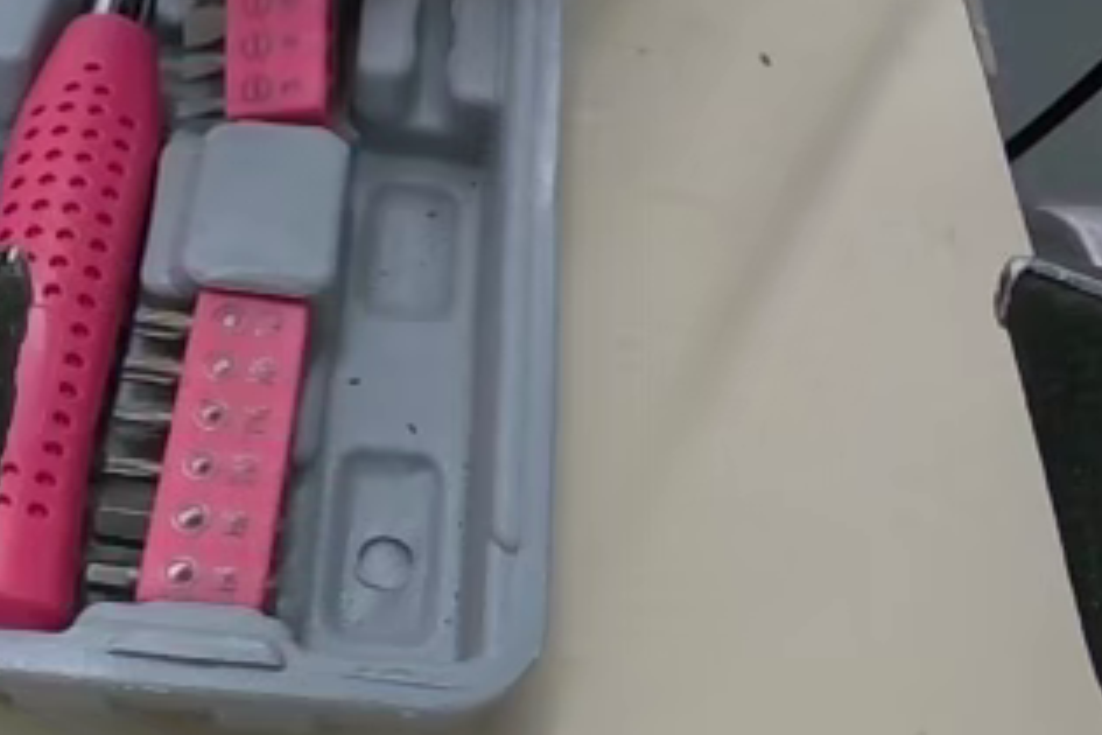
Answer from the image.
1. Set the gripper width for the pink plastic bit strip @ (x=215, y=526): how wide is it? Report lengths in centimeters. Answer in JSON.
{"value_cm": 1.6}
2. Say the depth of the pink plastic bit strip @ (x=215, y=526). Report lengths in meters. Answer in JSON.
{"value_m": 0.169}
